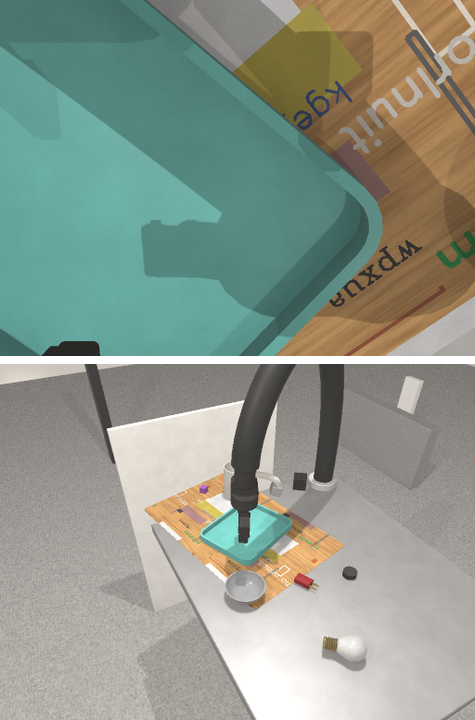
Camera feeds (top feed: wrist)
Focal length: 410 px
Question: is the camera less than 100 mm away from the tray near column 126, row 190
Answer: No

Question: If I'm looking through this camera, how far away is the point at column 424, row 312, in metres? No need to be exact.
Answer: 0.19 m

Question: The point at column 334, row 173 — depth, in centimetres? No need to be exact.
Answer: 16 cm

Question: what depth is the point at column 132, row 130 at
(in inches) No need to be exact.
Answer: 7 in

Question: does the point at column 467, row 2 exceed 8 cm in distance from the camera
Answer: Yes

